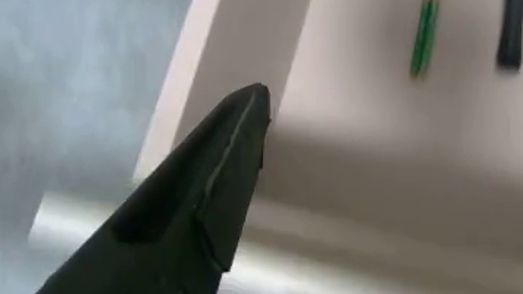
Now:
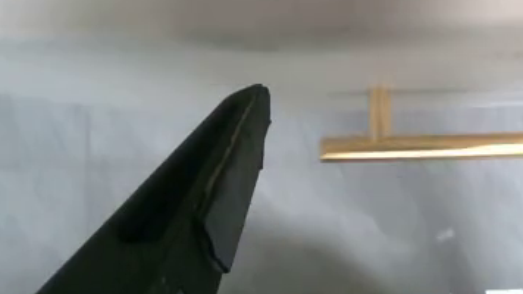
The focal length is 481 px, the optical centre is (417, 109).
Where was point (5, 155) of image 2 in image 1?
[118, 101]
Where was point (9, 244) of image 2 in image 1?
[101, 171]
